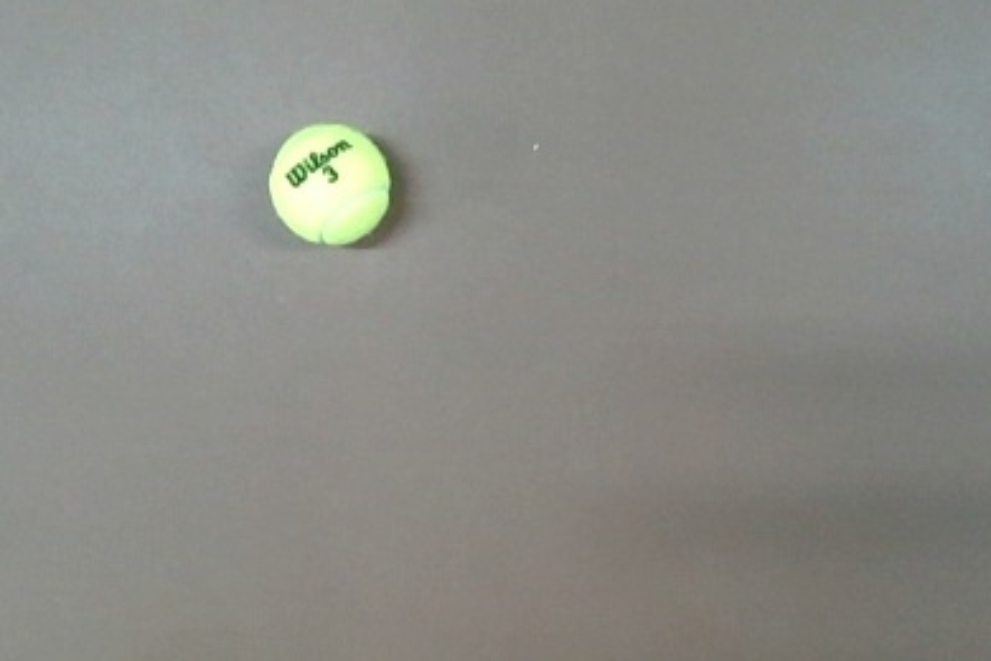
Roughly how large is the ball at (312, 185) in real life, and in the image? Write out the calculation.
Physical size ≈ 6.7 cm
Edges: (270, 185), (390, 185)
Size in the image = 390 - 270 = 120 px
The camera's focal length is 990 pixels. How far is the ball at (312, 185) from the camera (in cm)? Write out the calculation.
Depth = focal length × physical size / size in the image = 990 × 6.7 / 120 = 55.3 cm
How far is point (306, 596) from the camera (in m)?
0.657
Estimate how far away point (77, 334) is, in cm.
62.8
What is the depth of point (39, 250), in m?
0.618
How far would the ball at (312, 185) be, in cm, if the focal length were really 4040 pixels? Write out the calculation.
Depth = focal length × physical size / size in the image = 4040 × 6.7 / 120 = 225.6 cm
